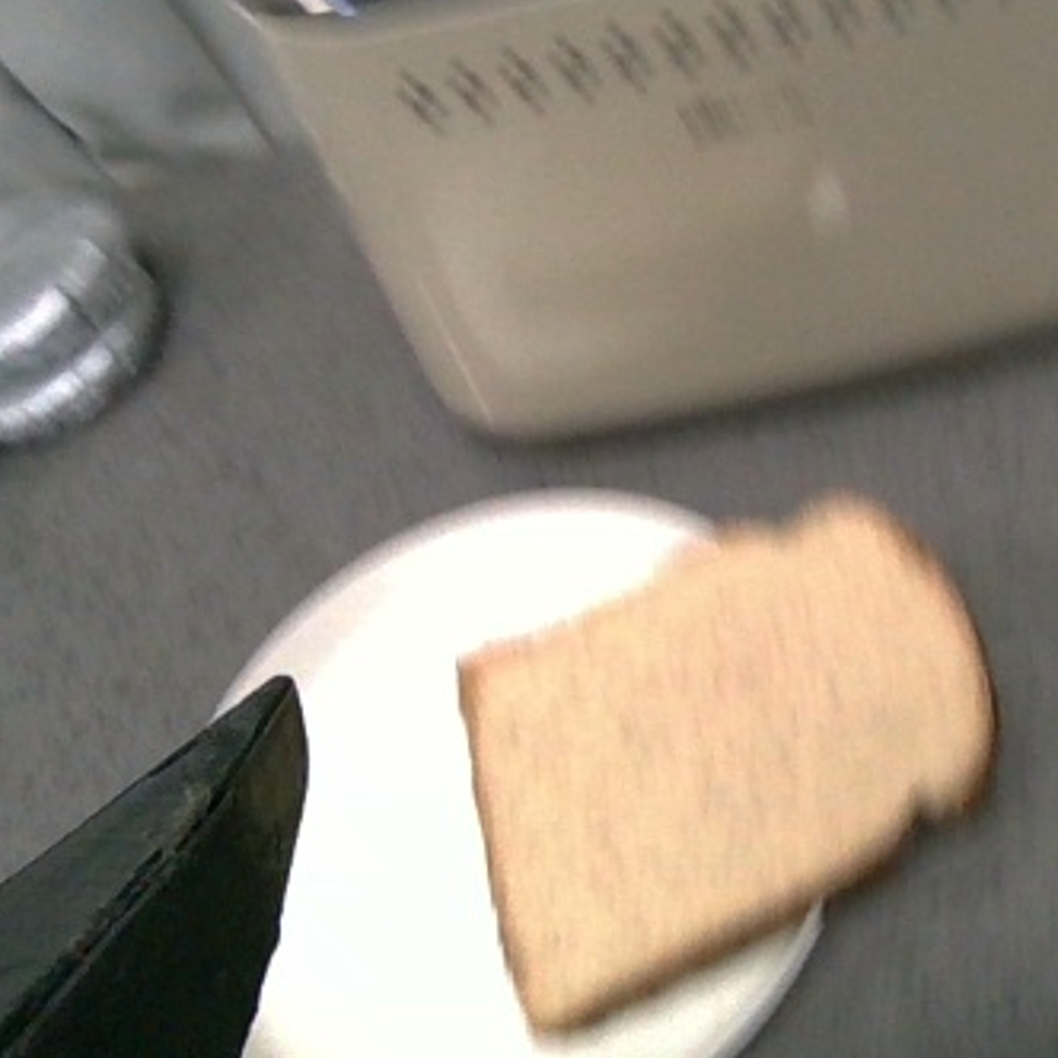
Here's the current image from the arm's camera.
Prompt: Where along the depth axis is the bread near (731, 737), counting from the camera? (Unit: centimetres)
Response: 32 centimetres.

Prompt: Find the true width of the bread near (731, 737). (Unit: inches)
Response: 5 inches.

